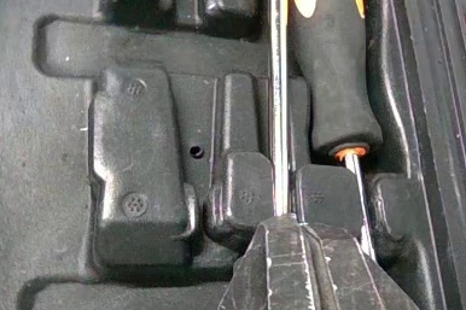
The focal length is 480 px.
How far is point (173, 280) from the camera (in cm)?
12.1
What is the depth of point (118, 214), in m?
0.105
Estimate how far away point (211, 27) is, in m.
0.143
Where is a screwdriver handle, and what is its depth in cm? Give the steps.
Location: (326, 9)
Edge pixels: (294, 47), (365, 37)
Size in pixels = sqrt((365 - 294)^2 + (47 - 37)^2) = 72 px
Physical size ≈ 2.1 cm
Depth = focal length * physical size / size in pixels = 480 * 2.1 / 72 = 14.0 cm
